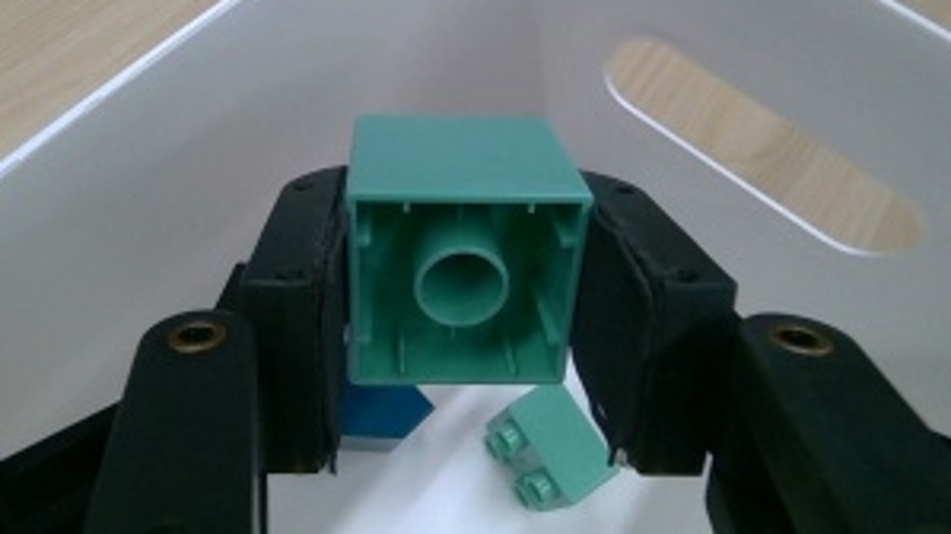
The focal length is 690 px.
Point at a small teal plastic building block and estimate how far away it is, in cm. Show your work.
Pixel: (542, 440)
Edges: (515, 406), (581, 499)
Span in pixels = sqrt((581 - 515)^2 + (499 - 406)^2) = 114 px
Real span ≈ 3.0 cm
Depth = focal length * real span / span in pixels = 690 * 3.0 / 114 = 18.2 cm
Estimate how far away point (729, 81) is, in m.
0.165
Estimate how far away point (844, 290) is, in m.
0.183
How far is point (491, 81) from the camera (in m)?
0.206
